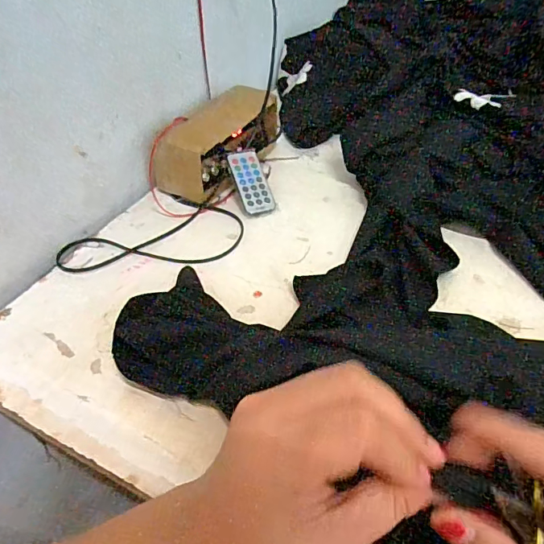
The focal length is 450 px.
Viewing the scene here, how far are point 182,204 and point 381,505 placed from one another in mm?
464

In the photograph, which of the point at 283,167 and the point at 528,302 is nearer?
the point at 528,302

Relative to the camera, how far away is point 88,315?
1.441 feet

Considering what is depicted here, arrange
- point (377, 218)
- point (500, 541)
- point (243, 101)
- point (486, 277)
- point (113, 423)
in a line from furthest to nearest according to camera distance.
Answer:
point (243, 101) > point (377, 218) > point (486, 277) > point (113, 423) > point (500, 541)

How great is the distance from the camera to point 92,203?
51.2cm

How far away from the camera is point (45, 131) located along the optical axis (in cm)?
44.0

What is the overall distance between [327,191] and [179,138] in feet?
0.634

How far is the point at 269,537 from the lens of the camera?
0.176 metres

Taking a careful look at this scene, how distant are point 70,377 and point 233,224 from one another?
241 millimetres

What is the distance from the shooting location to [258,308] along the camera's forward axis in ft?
1.483

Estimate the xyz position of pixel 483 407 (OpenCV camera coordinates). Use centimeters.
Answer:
(8.8, 5.7, 19.0)

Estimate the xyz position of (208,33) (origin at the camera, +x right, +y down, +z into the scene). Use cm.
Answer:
(-8.5, -31.8, 60.6)

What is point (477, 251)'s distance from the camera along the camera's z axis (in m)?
0.509

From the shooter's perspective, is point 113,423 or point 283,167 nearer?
point 113,423

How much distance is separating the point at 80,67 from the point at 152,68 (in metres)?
0.099

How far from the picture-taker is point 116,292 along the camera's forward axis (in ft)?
1.507

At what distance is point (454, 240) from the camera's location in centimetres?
51.7

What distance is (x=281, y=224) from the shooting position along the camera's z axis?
21.19 inches

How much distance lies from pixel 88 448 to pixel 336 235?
1.079ft

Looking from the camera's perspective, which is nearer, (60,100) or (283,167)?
(60,100)

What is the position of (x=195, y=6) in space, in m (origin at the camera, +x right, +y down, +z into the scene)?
(-0.094, -0.329, 0.564)

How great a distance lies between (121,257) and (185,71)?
259 millimetres

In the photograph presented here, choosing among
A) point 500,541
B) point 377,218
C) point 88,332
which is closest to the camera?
point 500,541
